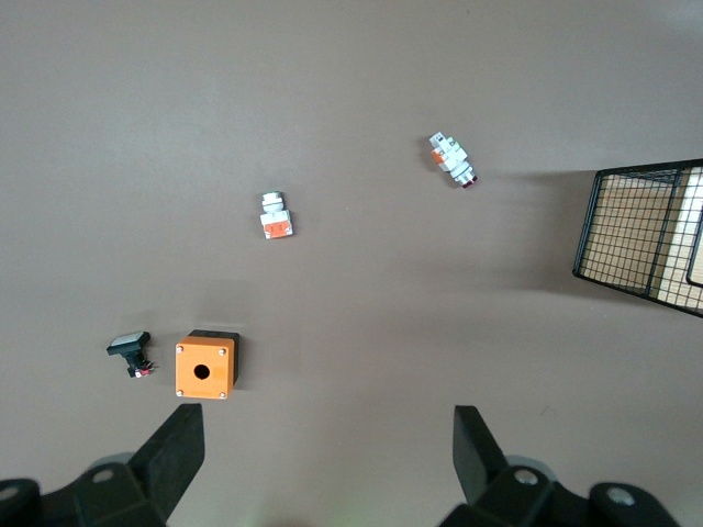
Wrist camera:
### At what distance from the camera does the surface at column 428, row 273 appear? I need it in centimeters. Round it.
Its depth is about 63 cm.

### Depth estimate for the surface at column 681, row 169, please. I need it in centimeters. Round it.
46 cm, roughly.

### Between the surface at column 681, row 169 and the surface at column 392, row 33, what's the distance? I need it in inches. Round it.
Somewhere around 15 in.

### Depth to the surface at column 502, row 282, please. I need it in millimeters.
637 mm, roughly.

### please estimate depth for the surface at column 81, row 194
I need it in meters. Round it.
Maybe 0.60 m.

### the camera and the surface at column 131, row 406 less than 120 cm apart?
yes

